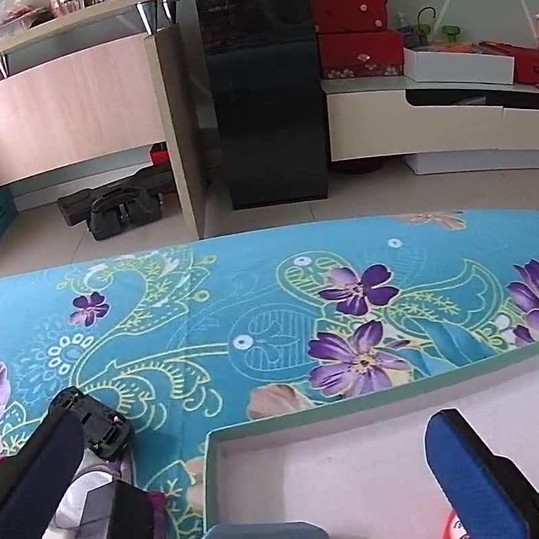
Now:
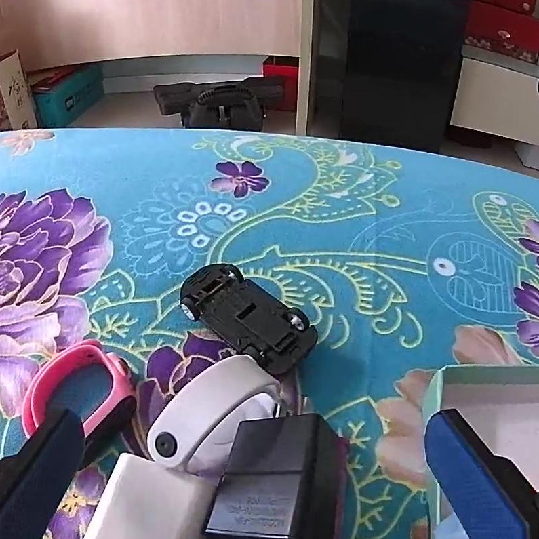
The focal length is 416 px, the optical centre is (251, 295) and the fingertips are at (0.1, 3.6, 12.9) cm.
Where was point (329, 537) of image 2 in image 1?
out of view
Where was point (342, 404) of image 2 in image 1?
[162, 468]
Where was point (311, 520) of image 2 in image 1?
out of view
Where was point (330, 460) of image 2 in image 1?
[137, 507]
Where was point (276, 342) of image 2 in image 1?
[103, 436]
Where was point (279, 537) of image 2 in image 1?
out of view
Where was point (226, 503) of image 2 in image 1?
out of view
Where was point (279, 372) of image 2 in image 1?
[109, 455]
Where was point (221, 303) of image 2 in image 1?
[71, 415]
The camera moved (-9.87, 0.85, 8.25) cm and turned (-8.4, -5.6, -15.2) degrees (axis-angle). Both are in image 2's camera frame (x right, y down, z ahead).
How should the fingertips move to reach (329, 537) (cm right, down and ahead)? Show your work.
Match in image 1: out of view, so can't triangulate
Depth by eye ≈ 12.8 cm
Right of the camera ≈ 2.8 cm
Down from the camera ≈ 8.6 cm
Offset = (right, down, depth) - fingertips = (2.8, 8.6, 12.8) - (0.1, 3.6, 12.9) = (2.7, 5.0, -0.1) cm
Between the fingers? no
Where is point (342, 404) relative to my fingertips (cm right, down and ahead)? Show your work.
Match in image 1: (162, 468)
Lens distortion: too large to triangulate
Depth by eye ≈ 18.8 cm
Right of the camera ≈ 4.3 cm
Down from the camera ≈ 5.2 cm
Offset = (right, down, depth) - fingertips = (4.3, 5.2, 18.8) - (0.1, 3.6, 12.9) = (4.2, 1.6, 5.9) cm
Between the fingers? no
